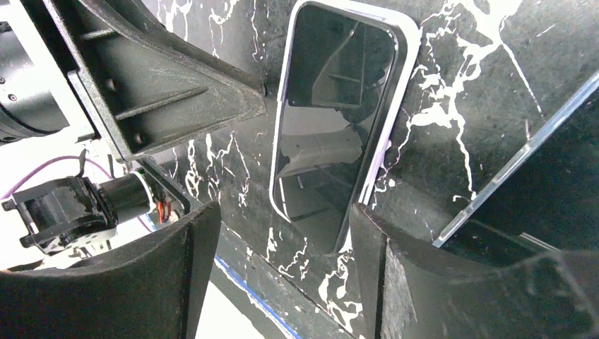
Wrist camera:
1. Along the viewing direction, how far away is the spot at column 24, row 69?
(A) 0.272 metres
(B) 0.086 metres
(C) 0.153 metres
(C)
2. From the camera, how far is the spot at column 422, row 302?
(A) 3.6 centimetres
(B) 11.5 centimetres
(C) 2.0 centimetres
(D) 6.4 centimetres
(D)
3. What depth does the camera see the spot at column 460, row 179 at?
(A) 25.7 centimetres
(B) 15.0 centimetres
(B)
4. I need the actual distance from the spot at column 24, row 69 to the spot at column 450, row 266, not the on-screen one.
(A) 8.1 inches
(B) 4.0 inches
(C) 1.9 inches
(A)
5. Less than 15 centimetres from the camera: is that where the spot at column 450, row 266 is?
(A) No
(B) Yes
(B)
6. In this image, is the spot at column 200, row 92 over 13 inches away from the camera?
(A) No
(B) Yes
(A)
